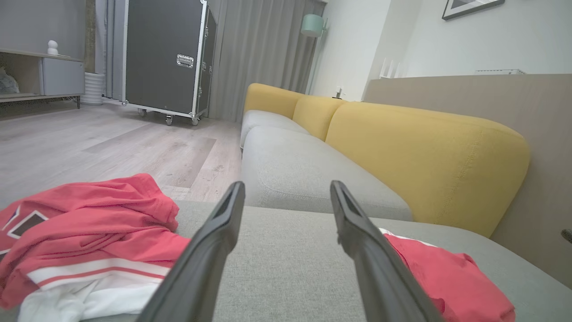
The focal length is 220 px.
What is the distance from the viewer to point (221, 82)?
328.0cm

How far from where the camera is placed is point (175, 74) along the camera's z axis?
86.03 inches

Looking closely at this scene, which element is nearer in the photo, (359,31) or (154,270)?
(154,270)

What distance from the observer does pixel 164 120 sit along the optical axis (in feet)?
8.278

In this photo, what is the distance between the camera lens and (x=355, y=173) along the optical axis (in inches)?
35.97

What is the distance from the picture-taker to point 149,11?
1.955 meters

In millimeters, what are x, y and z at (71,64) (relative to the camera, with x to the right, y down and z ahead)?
(-1985, -987, 1907)

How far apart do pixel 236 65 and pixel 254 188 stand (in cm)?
311.6

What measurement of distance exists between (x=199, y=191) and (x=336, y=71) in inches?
81.09

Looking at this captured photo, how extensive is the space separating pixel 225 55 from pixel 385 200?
3.262 m

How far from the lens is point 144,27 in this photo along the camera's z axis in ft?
6.546

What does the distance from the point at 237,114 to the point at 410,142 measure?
299.8 cm

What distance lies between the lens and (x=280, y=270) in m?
0.276

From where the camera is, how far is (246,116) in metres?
2.305

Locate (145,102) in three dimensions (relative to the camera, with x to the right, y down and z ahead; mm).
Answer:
(-1457, -714, 2218)

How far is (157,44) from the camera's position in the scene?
2.065 metres

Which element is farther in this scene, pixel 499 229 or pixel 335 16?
pixel 335 16

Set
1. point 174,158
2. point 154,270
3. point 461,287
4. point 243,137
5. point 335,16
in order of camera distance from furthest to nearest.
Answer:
point 335,16, point 243,137, point 174,158, point 461,287, point 154,270

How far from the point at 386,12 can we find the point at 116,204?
7.108 ft

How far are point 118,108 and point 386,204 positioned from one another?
309.3 cm

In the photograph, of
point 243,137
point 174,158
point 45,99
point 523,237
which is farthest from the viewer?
point 45,99

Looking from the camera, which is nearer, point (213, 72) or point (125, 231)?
point (125, 231)

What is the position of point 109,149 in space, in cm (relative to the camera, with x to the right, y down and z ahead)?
(-117.2, -14.4, 141.3)
